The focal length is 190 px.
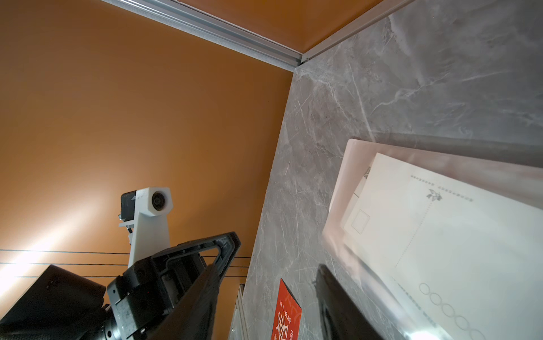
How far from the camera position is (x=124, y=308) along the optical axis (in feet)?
0.516

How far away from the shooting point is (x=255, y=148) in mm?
585

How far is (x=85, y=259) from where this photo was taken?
0.528 m

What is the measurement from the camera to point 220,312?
27.42 inches

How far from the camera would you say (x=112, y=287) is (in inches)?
6.43

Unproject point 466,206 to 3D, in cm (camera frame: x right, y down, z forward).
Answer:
(14.6, 2.8, 13.8)

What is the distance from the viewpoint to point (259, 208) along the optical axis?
0.627 m

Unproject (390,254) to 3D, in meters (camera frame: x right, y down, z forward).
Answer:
(0.119, 0.078, 0.181)

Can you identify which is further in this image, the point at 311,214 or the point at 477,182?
the point at 311,214

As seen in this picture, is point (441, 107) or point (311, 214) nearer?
point (441, 107)

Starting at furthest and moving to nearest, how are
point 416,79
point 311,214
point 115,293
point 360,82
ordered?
1. point 311,214
2. point 360,82
3. point 416,79
4. point 115,293

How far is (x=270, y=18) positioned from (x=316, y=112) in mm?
226

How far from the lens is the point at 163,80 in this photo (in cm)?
49.1

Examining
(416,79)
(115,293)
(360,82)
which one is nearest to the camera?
(115,293)

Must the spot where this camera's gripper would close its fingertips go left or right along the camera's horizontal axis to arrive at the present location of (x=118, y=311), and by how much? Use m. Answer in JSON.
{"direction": "left", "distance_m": 0.123}

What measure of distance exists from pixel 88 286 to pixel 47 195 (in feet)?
1.492

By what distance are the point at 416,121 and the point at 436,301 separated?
5.96 inches

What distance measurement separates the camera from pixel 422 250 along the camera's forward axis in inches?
6.19

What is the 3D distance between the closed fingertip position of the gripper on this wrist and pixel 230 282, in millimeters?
683

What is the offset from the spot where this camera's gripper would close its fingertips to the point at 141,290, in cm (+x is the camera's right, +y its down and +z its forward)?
(-11.0, 5.1, 7.2)

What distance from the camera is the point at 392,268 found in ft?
0.579

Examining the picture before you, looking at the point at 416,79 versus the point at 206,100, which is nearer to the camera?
the point at 416,79

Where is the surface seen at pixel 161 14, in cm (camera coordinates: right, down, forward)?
(-24.8, -33.6, 45.4)

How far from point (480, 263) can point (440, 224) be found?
0.030 meters

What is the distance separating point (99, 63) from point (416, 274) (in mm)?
673

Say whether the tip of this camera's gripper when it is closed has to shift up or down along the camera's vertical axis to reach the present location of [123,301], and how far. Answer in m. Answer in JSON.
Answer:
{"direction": "down", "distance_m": 0.055}

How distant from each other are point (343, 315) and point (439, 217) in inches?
5.64
